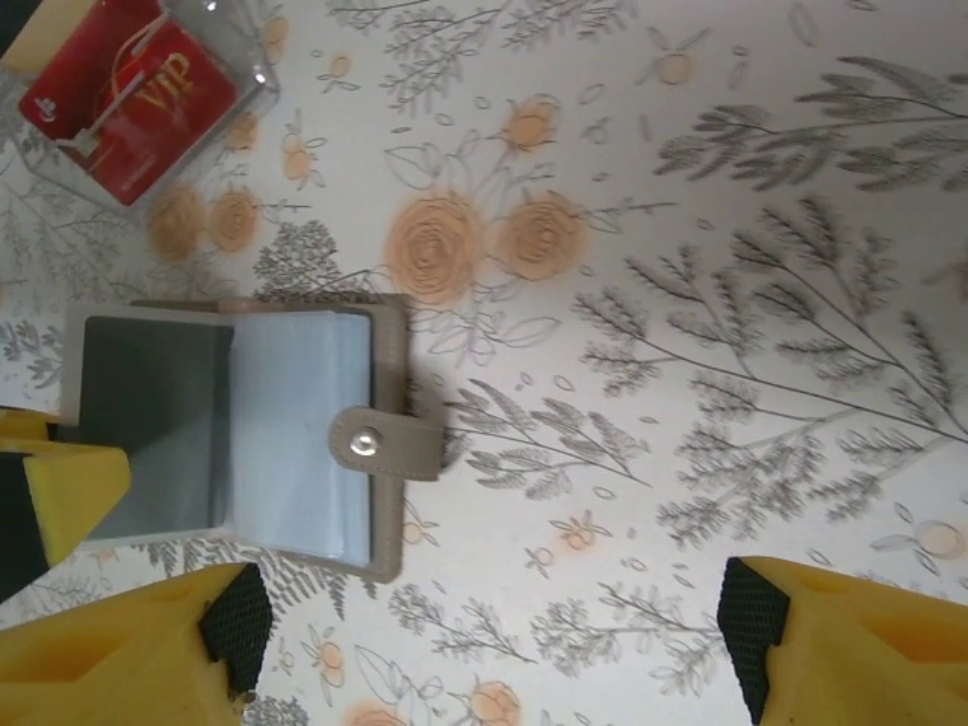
sideways alignment to the grey card holder at (395, 446) (metres) ... left: 0.031
end effector to the grey card holder at (395, 446) axial (metres) ... 0.098
